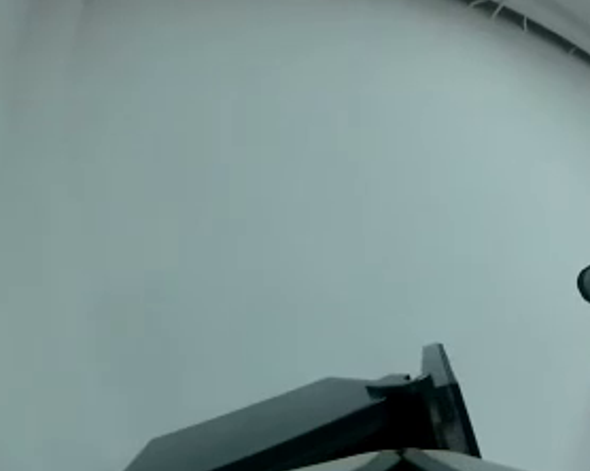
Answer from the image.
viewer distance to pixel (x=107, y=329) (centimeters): 64.5
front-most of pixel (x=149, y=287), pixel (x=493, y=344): pixel (x=149, y=287)
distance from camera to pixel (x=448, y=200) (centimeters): 99.6
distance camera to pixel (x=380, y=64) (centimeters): 113.6
